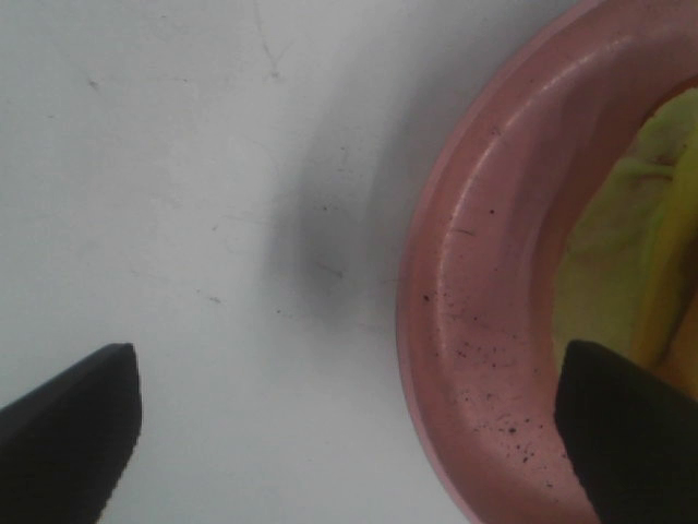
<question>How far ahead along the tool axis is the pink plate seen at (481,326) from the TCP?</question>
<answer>approx. 2.6in</answer>
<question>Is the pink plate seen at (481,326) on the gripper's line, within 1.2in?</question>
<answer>no</answer>
